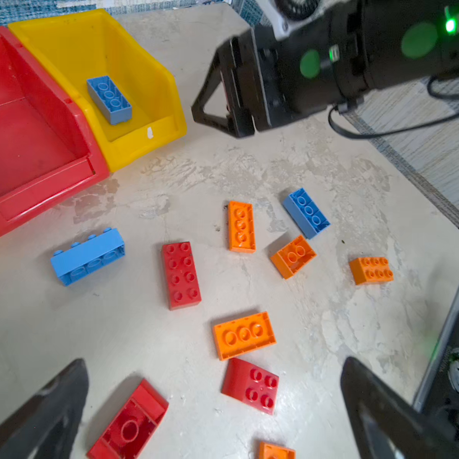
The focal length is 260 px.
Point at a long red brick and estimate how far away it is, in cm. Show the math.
Location: (181, 274)
Edges: (165, 277), (196, 273)
Apparent span = √((196 - 165)² + (277 - 273)²) = 31 px
True span ≈ 3.3 cm
Distance = focal length · true span / apparent span = 260 · 3.3 / 31 = 27.7 cm
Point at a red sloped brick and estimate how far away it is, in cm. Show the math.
Location: (250, 385)
Edges: (225, 373), (276, 396)
Apparent span = √((276 - 225)² + (396 - 373)²) = 56 px
True span ≈ 5.1 cm
Distance = focal length · true span / apparent span = 260 · 5.1 / 56 = 23.7 cm
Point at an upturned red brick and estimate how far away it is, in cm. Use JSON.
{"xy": [127, 420], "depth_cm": 20.4}
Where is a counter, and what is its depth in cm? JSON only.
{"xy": [20, 318], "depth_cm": 23.2}
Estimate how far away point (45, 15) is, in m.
0.42
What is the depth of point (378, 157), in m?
0.49
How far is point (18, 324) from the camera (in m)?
0.23
